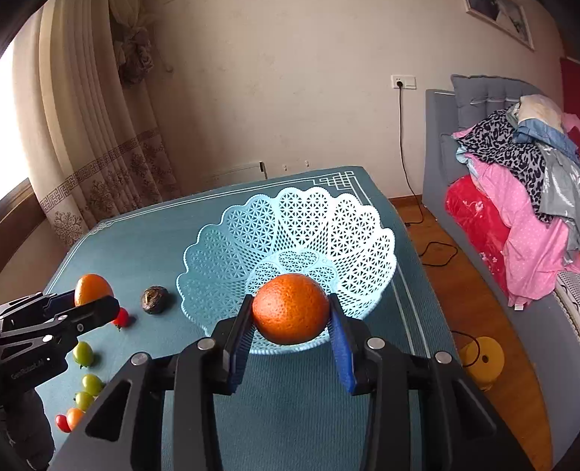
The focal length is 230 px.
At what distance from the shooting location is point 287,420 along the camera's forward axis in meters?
0.140

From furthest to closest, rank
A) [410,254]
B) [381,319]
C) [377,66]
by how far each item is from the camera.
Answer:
1. [377,66]
2. [410,254]
3. [381,319]

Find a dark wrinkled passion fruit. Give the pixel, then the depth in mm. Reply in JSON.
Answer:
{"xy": [154, 300], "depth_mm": 245}

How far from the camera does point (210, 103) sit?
114.7cm

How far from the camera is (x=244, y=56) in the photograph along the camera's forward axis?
99.6cm

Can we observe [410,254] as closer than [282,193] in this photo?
Yes

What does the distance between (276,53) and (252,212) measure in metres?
1.224

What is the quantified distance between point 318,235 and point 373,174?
1.353m

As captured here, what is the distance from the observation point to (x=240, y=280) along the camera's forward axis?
267 mm

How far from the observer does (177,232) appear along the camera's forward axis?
39.6cm

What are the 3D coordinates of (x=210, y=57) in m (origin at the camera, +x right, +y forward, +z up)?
(-0.458, 0.971, 1.036)

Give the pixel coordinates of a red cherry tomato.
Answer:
(121, 317)

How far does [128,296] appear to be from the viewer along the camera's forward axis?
0.919 feet

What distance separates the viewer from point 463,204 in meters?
1.027

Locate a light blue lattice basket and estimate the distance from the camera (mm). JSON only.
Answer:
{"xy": [226, 252], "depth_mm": 280}

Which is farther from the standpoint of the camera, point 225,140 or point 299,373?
point 225,140

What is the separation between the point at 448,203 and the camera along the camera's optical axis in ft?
3.790

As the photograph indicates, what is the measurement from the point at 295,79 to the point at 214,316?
4.378 ft

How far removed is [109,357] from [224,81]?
1.382 metres

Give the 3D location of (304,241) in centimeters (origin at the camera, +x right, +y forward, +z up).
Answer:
(1.9, 29.7, -0.7)
